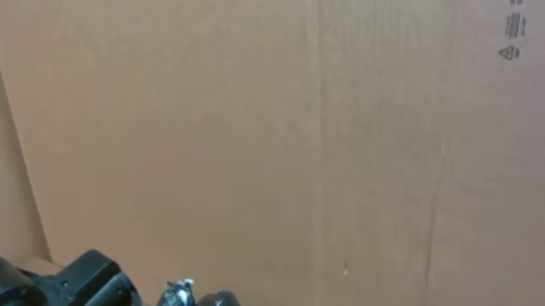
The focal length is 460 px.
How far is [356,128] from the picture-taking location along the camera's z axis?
539 millimetres

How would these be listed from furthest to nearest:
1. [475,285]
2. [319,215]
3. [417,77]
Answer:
[319,215]
[475,285]
[417,77]

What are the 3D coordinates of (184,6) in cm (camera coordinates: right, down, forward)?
(-11.6, -19.3, 58.7)

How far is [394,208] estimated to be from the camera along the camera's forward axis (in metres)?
0.56

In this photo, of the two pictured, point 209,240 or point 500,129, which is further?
point 209,240

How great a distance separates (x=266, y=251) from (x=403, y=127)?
28.6cm

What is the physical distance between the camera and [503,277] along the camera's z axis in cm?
52.6

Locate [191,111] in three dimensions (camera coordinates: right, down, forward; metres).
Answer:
(-0.118, -0.060, 0.648)

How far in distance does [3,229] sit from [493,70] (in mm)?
1049

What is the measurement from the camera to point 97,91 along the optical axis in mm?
734

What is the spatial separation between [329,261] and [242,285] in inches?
6.89

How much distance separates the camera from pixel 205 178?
2.250 feet

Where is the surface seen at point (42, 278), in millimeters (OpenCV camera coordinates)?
(-215, 118, 402)

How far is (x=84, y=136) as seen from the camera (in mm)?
797

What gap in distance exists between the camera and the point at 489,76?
1.492 feet

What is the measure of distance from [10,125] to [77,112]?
0.34 m

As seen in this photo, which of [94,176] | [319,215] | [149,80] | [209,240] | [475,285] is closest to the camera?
[475,285]

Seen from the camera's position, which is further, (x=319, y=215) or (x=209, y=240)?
(x=209, y=240)

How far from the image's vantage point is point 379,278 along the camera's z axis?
1.983 ft

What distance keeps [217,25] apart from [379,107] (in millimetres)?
225

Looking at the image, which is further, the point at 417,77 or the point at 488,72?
the point at 417,77

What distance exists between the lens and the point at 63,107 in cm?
79.6

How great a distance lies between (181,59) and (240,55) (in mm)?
98
